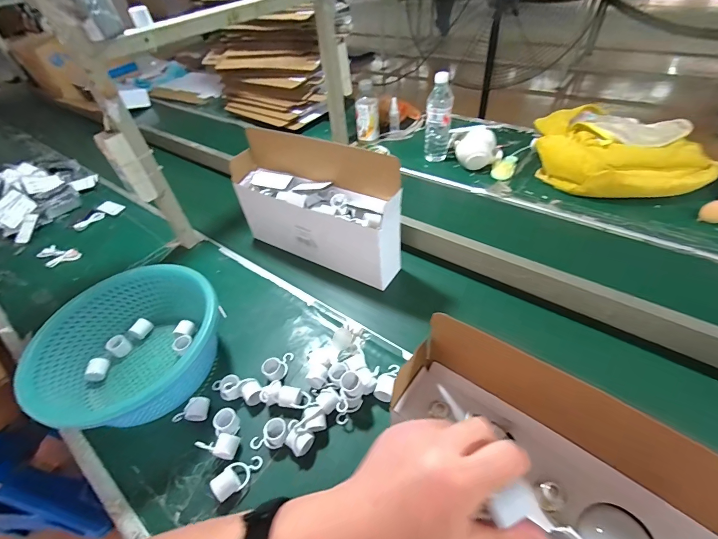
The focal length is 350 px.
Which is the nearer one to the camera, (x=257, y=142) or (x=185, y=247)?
(x=257, y=142)

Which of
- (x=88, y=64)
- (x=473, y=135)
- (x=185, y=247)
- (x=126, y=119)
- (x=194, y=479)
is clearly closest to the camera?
(x=194, y=479)

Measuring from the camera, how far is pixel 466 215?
37.45 inches

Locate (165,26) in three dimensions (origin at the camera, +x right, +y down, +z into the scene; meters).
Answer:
(-0.352, -0.441, 0.630)

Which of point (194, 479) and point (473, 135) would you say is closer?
point (194, 479)

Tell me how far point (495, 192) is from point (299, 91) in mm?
763

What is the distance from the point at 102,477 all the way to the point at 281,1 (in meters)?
0.954

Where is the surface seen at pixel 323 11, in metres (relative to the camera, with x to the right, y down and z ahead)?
(-0.089, -0.649, 0.872)

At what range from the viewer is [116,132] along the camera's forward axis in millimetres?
619

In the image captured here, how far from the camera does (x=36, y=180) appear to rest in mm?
1008

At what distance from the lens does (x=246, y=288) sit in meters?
0.733

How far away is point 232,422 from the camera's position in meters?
0.501

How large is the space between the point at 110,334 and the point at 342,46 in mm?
906

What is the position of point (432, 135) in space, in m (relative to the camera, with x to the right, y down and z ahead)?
(0.208, -0.378, 0.980)

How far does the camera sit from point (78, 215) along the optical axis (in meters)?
1.014

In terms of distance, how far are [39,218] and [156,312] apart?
2.059ft

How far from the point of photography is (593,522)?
1.009 feet

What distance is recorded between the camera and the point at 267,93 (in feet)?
4.146

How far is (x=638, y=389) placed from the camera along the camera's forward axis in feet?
3.356

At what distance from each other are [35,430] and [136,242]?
0.576 meters

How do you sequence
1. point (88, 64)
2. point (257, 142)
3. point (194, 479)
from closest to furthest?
point (194, 479) < point (88, 64) < point (257, 142)

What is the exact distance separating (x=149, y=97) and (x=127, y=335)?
4.700 ft
